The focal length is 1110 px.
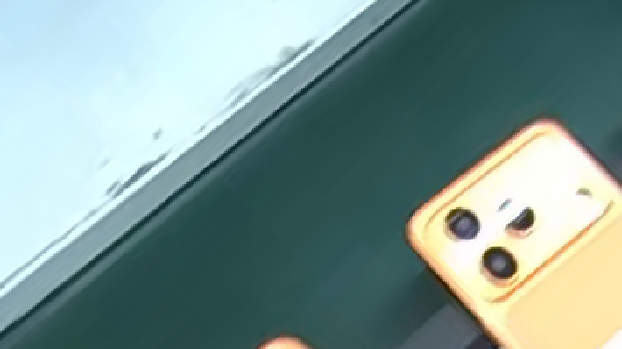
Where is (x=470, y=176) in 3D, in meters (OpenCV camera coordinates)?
(0.061, 0.001, 0.425)

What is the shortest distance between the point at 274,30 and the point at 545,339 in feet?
0.68

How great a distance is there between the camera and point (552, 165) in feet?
1.40

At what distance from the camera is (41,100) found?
0.52 meters

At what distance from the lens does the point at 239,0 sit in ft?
1.77

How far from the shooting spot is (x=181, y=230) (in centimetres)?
47.5

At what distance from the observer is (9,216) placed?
48.6 cm

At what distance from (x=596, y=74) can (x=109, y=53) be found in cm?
22.7

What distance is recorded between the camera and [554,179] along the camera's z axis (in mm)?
422

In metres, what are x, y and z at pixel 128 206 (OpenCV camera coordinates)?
(-0.075, 0.013, 0.481)

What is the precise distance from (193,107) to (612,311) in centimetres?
20.8

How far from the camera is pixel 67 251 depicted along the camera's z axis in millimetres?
475

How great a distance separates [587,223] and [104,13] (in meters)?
0.26

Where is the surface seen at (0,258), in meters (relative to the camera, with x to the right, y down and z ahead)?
(-0.125, 0.034, 0.476)

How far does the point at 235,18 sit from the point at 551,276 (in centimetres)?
20.9

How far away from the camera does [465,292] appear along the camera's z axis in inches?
16.10

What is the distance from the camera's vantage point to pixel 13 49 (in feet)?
1.78

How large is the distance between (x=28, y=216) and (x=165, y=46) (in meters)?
0.10
